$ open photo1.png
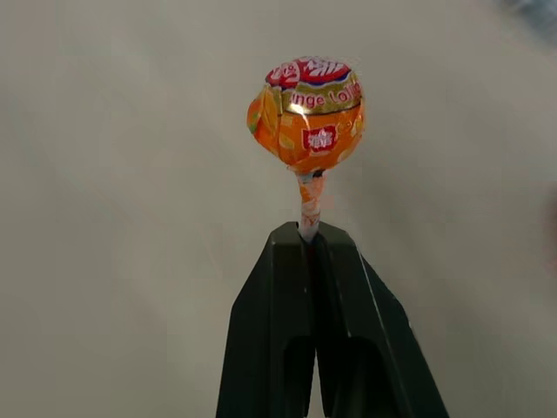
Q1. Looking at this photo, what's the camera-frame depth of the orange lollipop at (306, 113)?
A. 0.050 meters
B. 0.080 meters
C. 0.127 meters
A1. B

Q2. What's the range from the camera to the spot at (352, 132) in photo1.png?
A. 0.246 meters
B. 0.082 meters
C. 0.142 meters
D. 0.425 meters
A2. B

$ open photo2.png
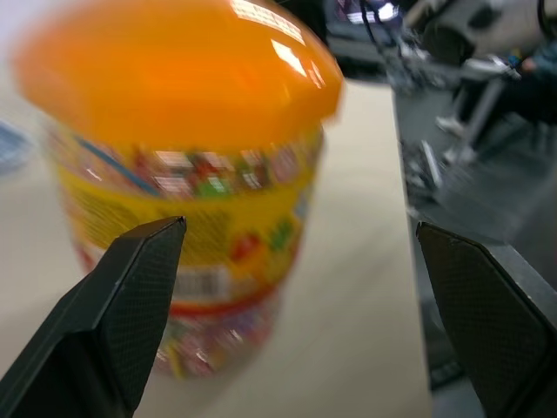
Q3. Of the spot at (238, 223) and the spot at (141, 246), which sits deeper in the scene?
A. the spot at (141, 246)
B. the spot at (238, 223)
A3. B

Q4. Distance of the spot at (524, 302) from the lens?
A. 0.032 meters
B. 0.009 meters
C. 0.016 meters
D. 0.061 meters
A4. D

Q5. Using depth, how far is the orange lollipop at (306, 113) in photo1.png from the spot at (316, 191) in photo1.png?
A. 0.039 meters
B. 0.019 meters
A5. B

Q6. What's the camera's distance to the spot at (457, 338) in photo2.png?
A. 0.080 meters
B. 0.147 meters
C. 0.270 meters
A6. A

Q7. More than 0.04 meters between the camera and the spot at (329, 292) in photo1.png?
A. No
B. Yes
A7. B

